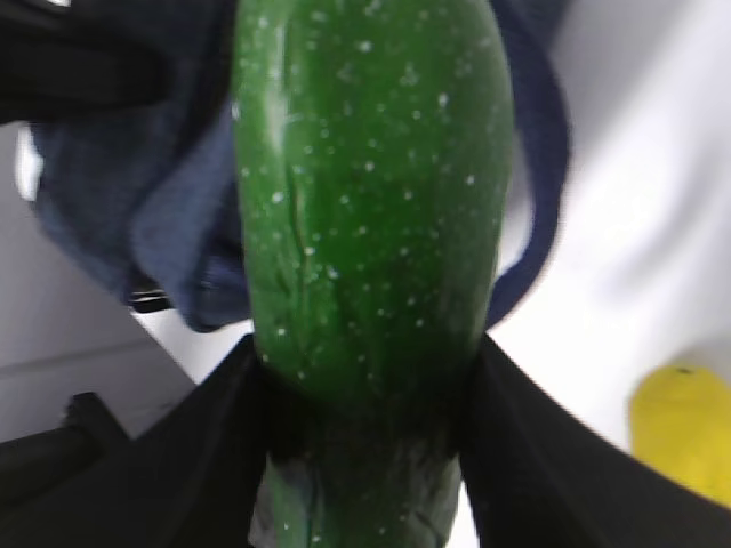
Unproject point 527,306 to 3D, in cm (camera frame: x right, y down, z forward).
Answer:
(8.7, 2.9, 30.6)

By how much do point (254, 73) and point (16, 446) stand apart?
55.5 cm

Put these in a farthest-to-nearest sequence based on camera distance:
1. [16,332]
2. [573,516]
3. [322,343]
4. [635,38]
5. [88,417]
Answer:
1. [16,332]
2. [88,417]
3. [635,38]
4. [322,343]
5. [573,516]

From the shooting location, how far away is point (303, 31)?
7.3cm

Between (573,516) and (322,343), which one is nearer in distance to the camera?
(573,516)

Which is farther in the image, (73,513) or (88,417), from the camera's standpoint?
(88,417)

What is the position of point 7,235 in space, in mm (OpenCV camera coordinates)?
(-481, -23, 754)

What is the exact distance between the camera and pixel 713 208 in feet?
0.824

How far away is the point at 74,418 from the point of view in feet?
1.792

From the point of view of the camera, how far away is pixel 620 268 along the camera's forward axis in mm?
276

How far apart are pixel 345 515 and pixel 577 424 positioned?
0.046 meters

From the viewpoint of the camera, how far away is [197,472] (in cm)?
7.0

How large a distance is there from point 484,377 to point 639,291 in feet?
0.677

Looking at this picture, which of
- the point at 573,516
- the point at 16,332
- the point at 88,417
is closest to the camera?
the point at 573,516

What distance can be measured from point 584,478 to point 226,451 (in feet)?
0.158

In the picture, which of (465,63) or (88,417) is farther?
(88,417)

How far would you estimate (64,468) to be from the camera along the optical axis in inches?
19.61

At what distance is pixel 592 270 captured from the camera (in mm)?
284

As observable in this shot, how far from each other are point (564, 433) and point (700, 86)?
0.761ft

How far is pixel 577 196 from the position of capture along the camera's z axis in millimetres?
286

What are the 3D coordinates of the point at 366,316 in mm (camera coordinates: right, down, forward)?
(0, 10, 86)

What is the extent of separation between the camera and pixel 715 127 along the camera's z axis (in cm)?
24.9

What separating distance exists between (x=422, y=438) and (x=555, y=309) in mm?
215
